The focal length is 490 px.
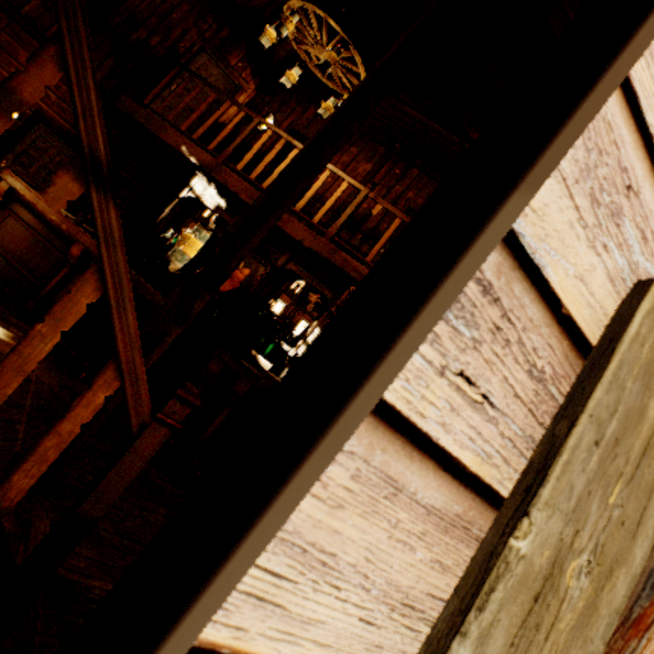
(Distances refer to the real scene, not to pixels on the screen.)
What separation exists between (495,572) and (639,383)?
1.07 feet

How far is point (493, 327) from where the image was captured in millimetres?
571

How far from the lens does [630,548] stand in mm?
626

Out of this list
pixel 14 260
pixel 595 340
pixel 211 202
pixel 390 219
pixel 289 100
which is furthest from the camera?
pixel 289 100

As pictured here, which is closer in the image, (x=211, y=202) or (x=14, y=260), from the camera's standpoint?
(x=14, y=260)

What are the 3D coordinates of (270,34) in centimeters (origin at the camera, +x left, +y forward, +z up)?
(66, 598, 363)

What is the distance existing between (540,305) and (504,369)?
3.7 inches

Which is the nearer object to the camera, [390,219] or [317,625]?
[317,625]

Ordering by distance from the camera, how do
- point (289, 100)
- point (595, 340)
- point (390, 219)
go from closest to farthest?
point (595, 340) < point (390, 219) < point (289, 100)

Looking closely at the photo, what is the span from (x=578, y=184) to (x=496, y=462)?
0.38 meters

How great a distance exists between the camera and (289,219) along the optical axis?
7536 mm

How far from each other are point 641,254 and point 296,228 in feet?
23.0

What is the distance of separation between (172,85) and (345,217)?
5.35 m

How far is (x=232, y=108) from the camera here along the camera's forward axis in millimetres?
10474

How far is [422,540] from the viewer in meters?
0.61

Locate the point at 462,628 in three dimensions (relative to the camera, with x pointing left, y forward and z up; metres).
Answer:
(-0.15, 0.54, -0.33)

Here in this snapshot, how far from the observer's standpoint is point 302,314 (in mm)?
7690

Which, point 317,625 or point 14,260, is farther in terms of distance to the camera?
point 14,260

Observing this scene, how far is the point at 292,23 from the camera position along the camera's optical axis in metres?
5.46

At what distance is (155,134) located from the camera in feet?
27.2

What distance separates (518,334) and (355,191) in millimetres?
9482

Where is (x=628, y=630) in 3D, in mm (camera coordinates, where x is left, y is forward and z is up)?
(-410, 627, -409)

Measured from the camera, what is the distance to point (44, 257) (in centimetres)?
620
